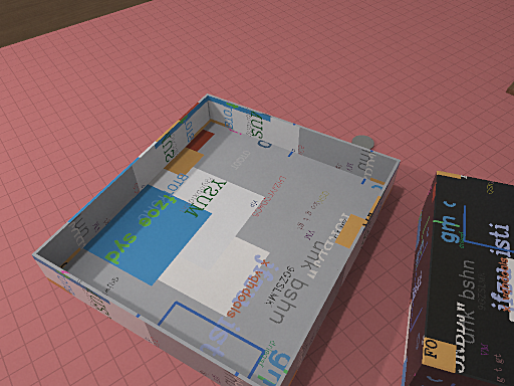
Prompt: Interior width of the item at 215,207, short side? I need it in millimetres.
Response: Approximately 163 millimetres.

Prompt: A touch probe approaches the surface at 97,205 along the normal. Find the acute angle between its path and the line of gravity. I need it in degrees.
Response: Approximately 89°.

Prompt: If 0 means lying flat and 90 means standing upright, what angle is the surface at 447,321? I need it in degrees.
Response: Approximately 0°.

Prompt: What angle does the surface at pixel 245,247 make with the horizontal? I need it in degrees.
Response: Approximately 0°.

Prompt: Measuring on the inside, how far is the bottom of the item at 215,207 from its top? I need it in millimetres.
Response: Approximately 28 millimetres.

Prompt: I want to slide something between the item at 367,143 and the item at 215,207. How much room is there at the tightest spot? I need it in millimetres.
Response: Approximately 28 millimetres.

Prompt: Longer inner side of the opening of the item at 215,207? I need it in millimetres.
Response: Approximately 184 millimetres.

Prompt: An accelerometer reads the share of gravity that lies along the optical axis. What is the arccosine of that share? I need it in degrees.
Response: Approximately 42°.

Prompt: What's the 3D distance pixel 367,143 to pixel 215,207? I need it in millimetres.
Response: Approximately 140 millimetres.

